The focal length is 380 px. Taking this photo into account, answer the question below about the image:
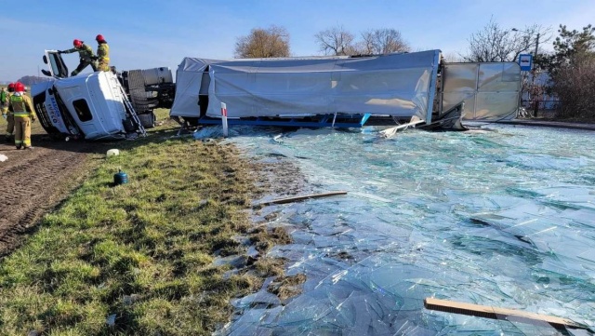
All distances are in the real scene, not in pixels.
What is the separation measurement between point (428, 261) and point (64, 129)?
12.1 m

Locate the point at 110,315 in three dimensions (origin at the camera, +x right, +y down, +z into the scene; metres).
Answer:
(-1.36, 1.07, 2.75)

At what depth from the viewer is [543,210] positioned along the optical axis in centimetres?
416

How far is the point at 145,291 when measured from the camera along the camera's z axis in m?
3.00

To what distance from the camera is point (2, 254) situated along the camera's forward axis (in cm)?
388

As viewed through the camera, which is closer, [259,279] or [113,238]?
[259,279]

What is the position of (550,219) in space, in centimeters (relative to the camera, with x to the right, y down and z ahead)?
(260, 52, 388)

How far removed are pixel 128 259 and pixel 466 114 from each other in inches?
478

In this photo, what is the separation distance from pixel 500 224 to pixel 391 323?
2073mm

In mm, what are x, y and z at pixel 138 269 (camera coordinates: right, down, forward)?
(-1394, 891, 3330)

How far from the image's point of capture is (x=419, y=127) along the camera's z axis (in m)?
12.2

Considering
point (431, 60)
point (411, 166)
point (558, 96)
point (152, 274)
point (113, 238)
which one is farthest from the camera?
point (558, 96)

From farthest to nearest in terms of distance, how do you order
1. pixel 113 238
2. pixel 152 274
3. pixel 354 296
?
pixel 113 238, pixel 152 274, pixel 354 296

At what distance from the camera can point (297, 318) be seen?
8.11ft

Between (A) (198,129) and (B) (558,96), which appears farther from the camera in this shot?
(B) (558,96)

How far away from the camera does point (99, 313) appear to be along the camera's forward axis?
9.12 ft

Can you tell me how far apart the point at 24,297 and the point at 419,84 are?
34.4ft

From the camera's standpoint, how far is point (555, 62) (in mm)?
28062

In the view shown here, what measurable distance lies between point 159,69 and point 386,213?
39.2ft

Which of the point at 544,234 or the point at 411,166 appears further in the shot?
the point at 411,166

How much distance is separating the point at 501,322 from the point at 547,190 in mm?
3470

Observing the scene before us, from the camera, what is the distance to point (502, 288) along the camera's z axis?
268 centimetres

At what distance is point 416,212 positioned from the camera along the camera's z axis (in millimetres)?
4266
